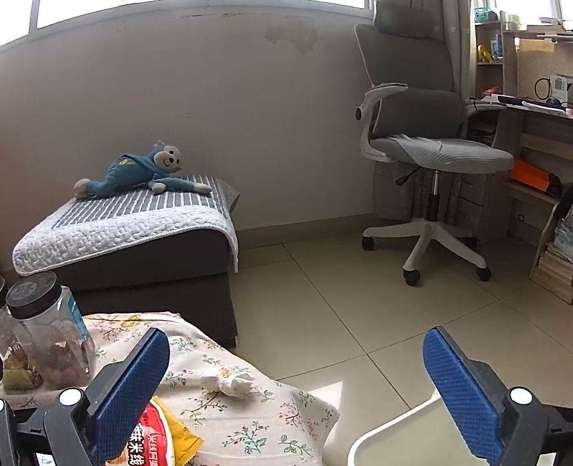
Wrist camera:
Question: Order the surface at (353, 349) and the surface at (332, 0) by distance to the camera: which is closest?
Answer: surface at (353, 349)

Question: Between the surface at (547, 329) and the surface at (521, 189), what's the distance (cm)? Number only.
Answer: 72.5

Question: How much further from the camera does the surface at (276, 180) appear to be than the surface at (117, 135) (cm)? Number only.
Answer: 28.0

Question: Find the real distance, not the image one, between the surface at (332, 0) and the surface at (117, 135). In cm, please. Number only.
Answer: 110.5

Question: Which object lies further away from the lens, the surface at (299, 183) or the surface at (547, 329)?
Answer: surface at (299, 183)

